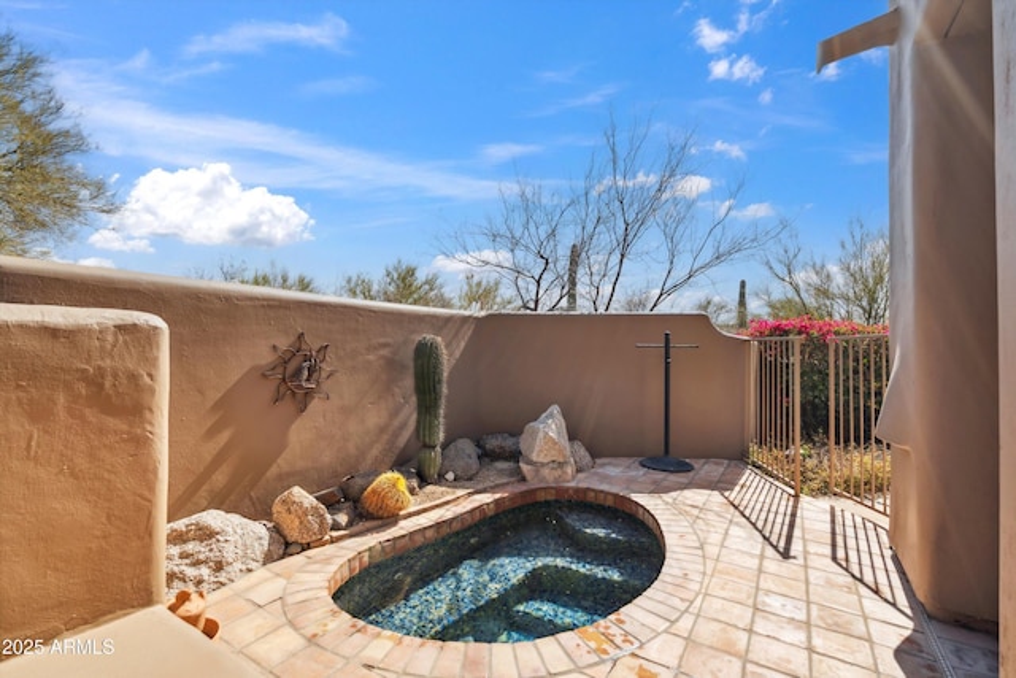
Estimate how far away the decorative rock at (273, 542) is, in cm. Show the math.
Endpoints: (267, 521), (271, 563)
True span ≈ 34.6 cm
Apparent span = √((271 − 267)² + (563 − 521)²) = 42 px
Focal length ≈ 440 px
Distance from the camera = focal length × true span ÷ apparent span = 440 × 34.6 ÷ 42 = 362.5 cm
